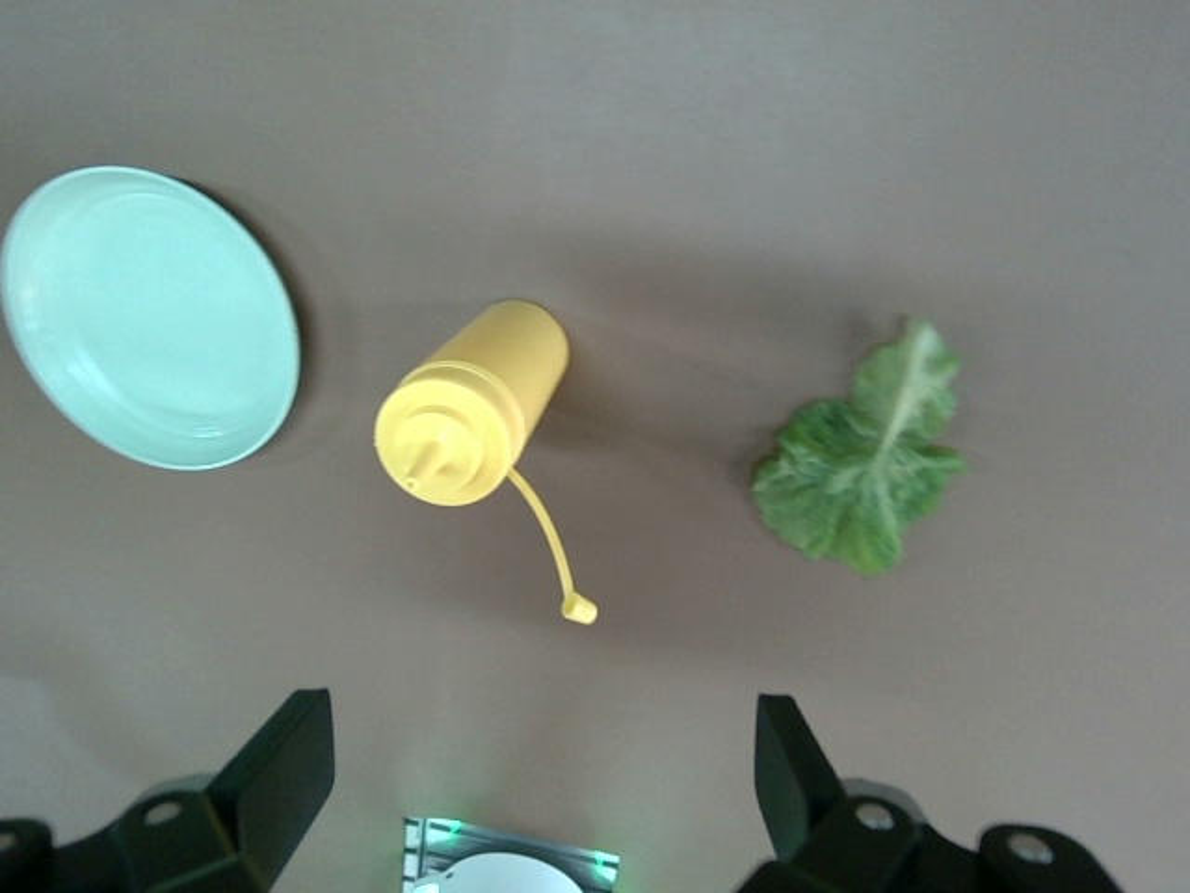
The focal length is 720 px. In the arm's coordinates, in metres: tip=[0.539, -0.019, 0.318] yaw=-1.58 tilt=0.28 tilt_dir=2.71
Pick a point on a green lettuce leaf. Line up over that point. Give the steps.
Green lettuce leaf: at (852, 473)
Going straight down, the gripper lands at: (636, 361)
Error right in the picture ~ 0.139 m
Error up in the picture ~ -0.065 m
Picture right, in the arm's axes = (cos(yaw), sin(yaw)) = (cos(-1.58), sin(-1.58)) = (-0.009, -1.000)
Picture up, in the arm's axes = (-sin(yaw), cos(yaw)) = (1.000, -0.009)
Move = error right * picture right + error up * picture up = 0.139 * (-0.009, -1.000) + (-0.065) * (1.000, -0.009) = (-0.066, -0.138) m
New position = tip + move = (0.539, -0.019) + (-0.066, -0.138) = (0.473, -0.157) m
Distance to move = sqrt((-0.066)**2 + (-0.138)**2) = 0.153 m
Lined up before moving (within 0.02 m)? 0.153 >= 0.02, so no
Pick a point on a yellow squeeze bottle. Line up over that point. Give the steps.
Yellow squeeze bottle: at (456, 423)
Going straight down, the gripper lands at: (636, 361)
Error right in the picture ~ -0.066 m
Error up in the picture ~ 0.014 m (as if seen from straight overhead; perspective puts the point's pixel below the landing spot)
Picture right, in the arm's axes = (cos(yaw), sin(yaw)) = (cos(-1.58), sin(-1.58)) = (-0.009, -1.000)
Picture up, in the arm's axes = (-sin(yaw), cos(yaw)) = (1.000, -0.009)
Move = error right * picture right + error up * picture up = -0.066 * (-0.009, -1.000) + 0.014 * (1.000, -0.009) = (0.015, 0.066) m
New position = tip + move = (0.539, -0.019) + (0.015, 0.066) = (0.554, 0.047) m
Distance to move = sqrt(0.015**2 + 0.066**2) = 0.068 m
Lined up before moving (within 0.02 m)? 0.068 >= 0.02, so no
